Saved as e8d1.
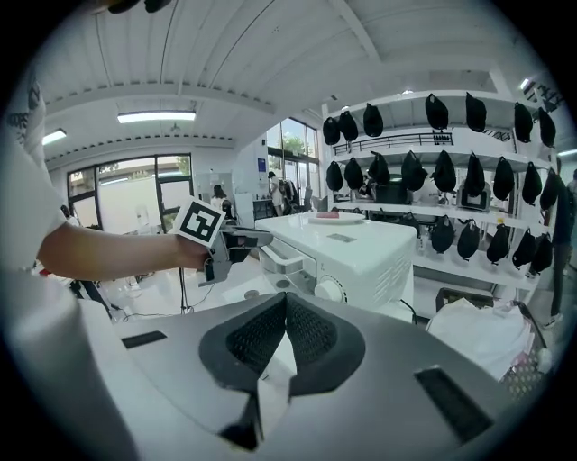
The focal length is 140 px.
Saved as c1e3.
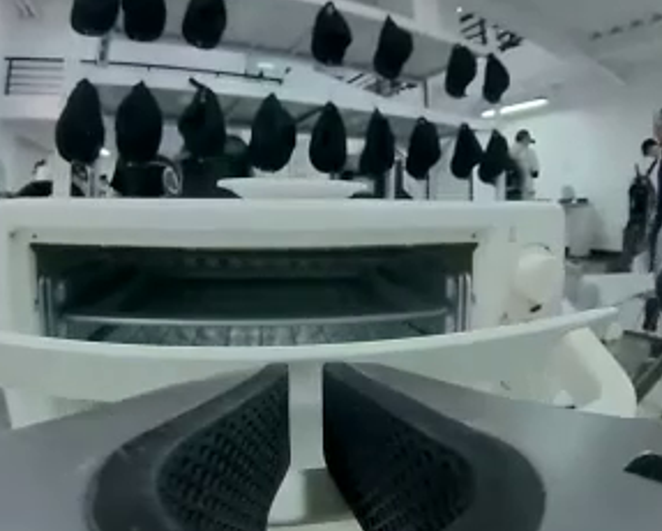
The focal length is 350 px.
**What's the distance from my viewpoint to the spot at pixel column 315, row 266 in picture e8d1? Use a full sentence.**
The spot at pixel column 315, row 266 in picture e8d1 sits 0.7 feet from the camera.

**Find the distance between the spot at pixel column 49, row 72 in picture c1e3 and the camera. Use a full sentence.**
From where the picture was taken, the spot at pixel column 49, row 72 in picture c1e3 is about 14.4 feet away.

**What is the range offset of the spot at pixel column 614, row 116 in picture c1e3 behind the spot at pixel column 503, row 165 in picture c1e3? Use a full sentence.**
Relative to the camera, the spot at pixel column 614, row 116 in picture c1e3 is deeper than the spot at pixel column 503, row 165 in picture c1e3 by 7.2 feet.

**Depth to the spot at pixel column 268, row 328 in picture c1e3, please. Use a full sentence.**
The distance from the camera to the spot at pixel column 268, row 328 in picture c1e3 is 0.8 feet.

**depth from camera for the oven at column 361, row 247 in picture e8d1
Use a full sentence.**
The range from the camera to the oven at column 361, row 247 in picture e8d1 is 0.6 feet.

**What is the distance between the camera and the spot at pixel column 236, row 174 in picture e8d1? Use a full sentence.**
The spot at pixel column 236, row 174 in picture e8d1 sits 11.6 feet from the camera.

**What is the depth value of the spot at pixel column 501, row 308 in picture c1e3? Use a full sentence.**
The depth of the spot at pixel column 501, row 308 in picture c1e3 is 0.8 feet.

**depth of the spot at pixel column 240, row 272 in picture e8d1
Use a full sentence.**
The scene depth at the spot at pixel column 240, row 272 in picture e8d1 is 7.0 feet.

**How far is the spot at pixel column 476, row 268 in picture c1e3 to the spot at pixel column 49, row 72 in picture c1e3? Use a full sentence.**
The Euclidean distance from the spot at pixel column 476, row 268 in picture c1e3 to the spot at pixel column 49, row 72 in picture c1e3 measures 24.0 feet.

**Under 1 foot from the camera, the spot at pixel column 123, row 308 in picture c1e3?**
yes

